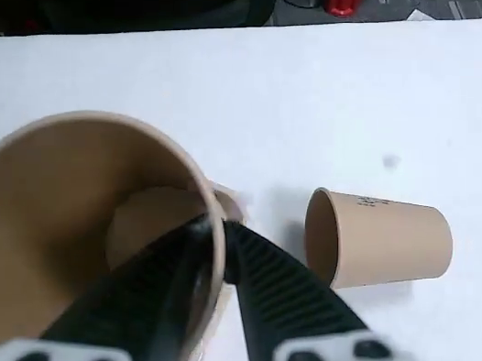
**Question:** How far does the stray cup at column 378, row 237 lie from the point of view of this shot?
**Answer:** 26.5 centimetres

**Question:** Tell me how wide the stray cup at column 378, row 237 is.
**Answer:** 5.8 centimetres

